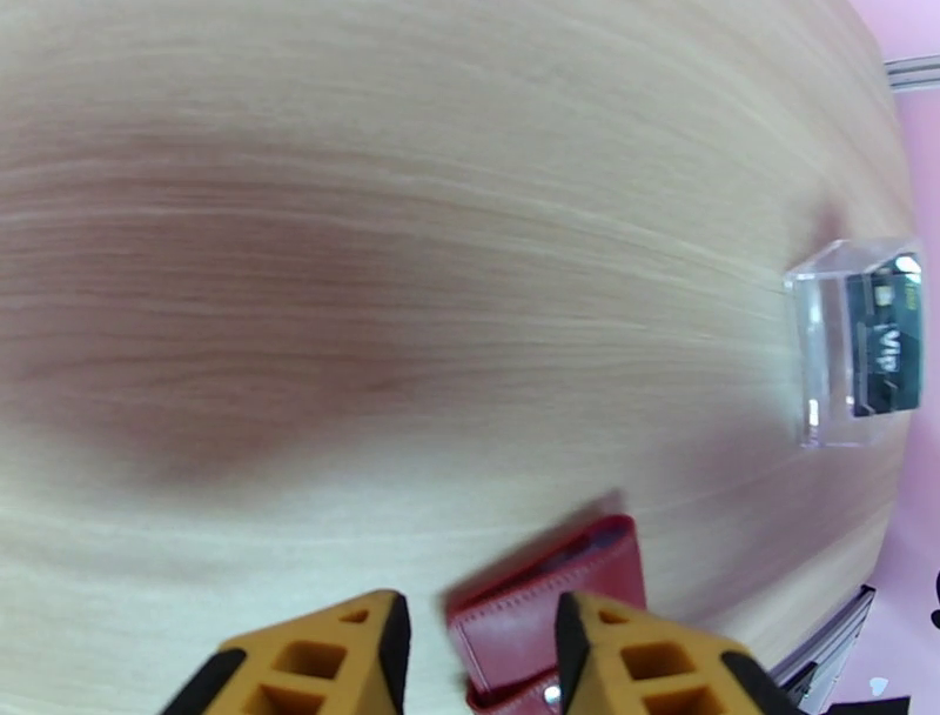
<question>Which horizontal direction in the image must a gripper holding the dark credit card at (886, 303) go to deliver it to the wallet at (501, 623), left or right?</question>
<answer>Left</answer>
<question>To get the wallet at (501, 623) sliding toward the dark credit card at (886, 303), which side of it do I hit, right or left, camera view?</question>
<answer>Left</answer>
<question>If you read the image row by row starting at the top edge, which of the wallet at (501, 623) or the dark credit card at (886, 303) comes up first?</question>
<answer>The dark credit card</answer>
